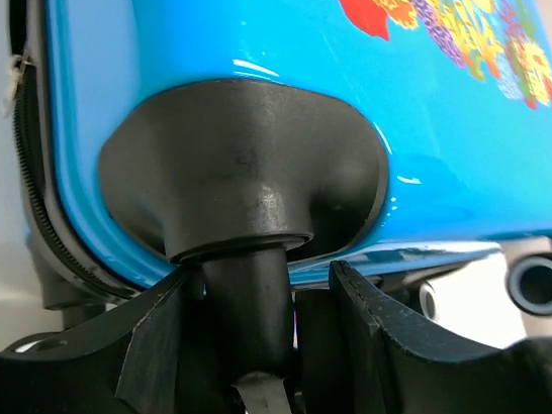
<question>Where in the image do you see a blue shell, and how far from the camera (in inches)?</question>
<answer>(309, 68), 4.9 in</answer>
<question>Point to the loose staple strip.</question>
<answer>no loose staple strip visible</answer>
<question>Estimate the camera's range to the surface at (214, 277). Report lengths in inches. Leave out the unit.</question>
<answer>4.5</answer>
